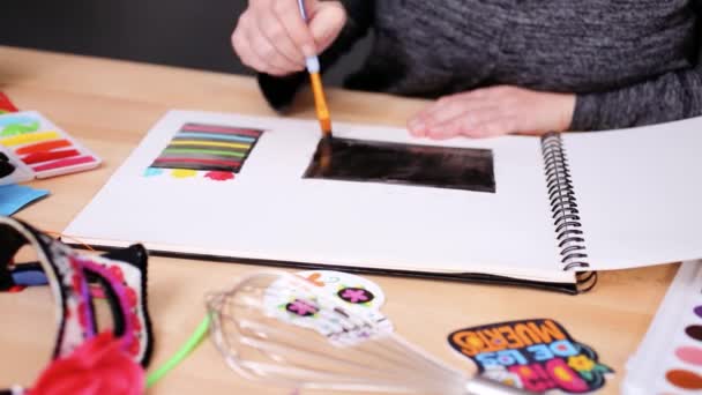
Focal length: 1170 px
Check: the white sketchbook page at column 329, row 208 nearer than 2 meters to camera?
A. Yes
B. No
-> A
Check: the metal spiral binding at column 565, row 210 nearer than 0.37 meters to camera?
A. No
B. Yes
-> A
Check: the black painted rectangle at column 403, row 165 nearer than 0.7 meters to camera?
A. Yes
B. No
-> B
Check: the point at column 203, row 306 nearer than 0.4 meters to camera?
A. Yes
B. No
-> B
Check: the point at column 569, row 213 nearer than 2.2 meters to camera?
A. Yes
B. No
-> A
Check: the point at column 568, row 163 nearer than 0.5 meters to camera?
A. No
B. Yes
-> A
